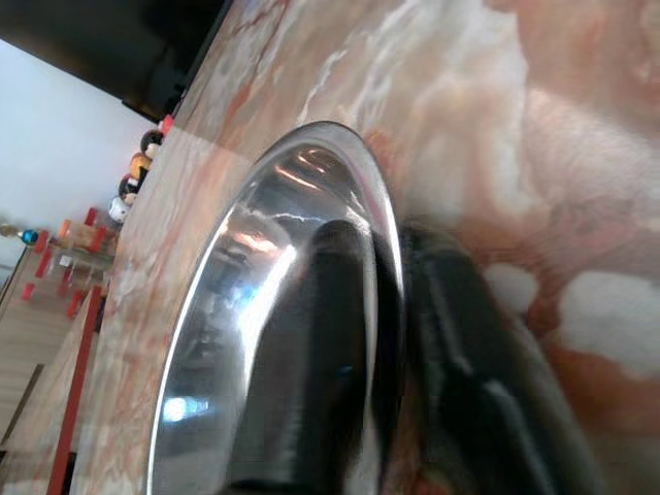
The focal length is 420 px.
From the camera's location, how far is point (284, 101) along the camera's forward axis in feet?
1.080

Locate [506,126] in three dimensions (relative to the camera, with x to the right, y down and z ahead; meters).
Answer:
(0.056, -0.037, 0.129)

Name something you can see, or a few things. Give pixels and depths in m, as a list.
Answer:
- bowl (238, 341): 0.208 m

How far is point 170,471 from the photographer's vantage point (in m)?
0.184

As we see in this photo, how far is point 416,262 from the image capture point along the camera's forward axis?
0.276ft

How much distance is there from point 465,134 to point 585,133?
0.140 ft

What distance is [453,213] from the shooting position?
0.133 metres

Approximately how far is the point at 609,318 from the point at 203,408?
0.177 m

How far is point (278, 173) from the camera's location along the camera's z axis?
0.183 m

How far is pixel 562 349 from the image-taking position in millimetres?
91

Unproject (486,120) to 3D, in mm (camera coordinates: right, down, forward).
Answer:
(52, -41, 138)

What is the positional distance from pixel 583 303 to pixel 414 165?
8.4 cm

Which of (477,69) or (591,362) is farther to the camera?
(477,69)

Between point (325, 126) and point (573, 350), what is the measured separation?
0.354 ft

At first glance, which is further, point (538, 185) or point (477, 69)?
point (477, 69)

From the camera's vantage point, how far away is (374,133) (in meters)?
0.191

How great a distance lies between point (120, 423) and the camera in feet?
1.331

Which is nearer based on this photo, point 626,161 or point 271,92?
point 626,161
